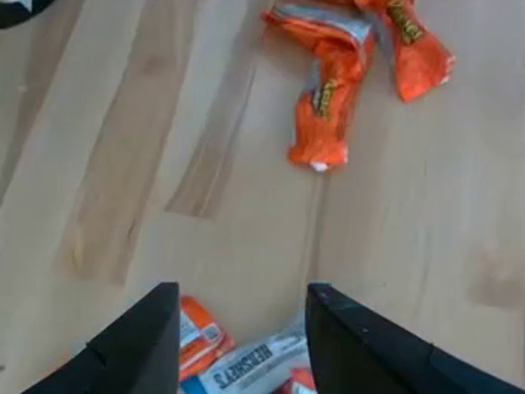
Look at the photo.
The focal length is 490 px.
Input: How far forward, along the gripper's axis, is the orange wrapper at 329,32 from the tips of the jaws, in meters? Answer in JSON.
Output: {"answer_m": 0.217}
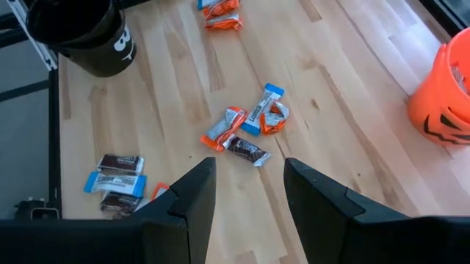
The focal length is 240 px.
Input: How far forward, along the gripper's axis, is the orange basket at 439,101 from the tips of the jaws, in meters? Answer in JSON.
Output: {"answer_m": 0.195}
